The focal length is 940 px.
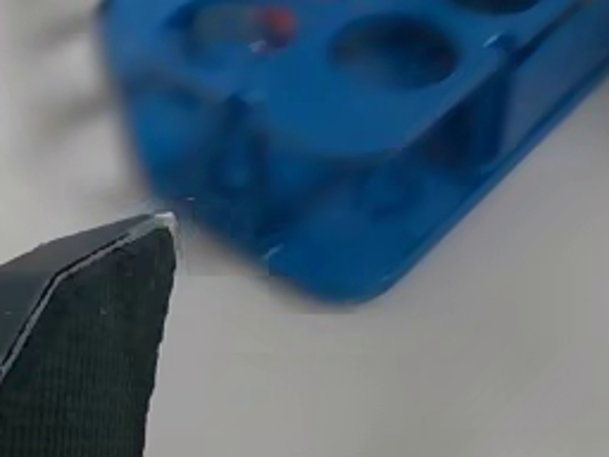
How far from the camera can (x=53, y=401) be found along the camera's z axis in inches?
2.96

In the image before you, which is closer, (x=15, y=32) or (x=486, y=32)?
(x=486, y=32)

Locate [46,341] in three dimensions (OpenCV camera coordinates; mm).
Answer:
(-19, 8, 74)

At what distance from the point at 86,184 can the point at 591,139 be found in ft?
0.421

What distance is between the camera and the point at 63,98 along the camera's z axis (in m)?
0.258

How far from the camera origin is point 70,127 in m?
0.249

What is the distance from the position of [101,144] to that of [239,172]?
54 millimetres

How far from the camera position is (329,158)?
17.9cm

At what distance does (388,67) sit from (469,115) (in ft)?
0.076

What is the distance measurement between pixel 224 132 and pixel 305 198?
0.092ft

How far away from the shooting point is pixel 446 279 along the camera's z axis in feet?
0.688

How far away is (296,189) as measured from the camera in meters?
0.215

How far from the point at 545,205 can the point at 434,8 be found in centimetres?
5.6

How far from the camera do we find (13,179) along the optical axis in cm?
23.5

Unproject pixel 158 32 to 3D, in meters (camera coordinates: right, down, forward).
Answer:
(-0.031, -0.043, 0.207)

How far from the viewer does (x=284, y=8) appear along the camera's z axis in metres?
0.210

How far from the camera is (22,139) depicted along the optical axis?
0.246 metres

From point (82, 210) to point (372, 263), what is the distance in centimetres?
7.0

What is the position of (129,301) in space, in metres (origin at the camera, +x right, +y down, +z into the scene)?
(-0.016, 0.007, 0.092)
